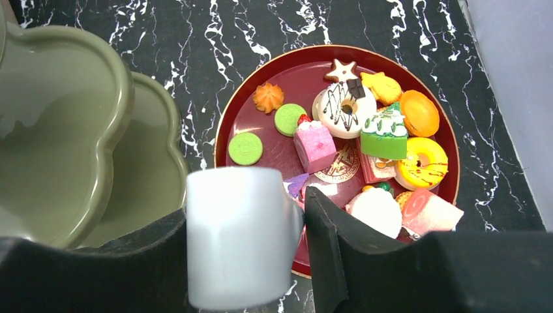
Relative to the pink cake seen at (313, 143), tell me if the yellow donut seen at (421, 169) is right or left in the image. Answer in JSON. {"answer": "right"}
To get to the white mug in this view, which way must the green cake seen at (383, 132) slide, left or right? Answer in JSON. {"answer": "left"}
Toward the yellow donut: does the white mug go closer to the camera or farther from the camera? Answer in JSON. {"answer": "farther"}
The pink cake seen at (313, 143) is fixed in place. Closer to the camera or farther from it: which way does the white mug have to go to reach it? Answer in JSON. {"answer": "farther"}
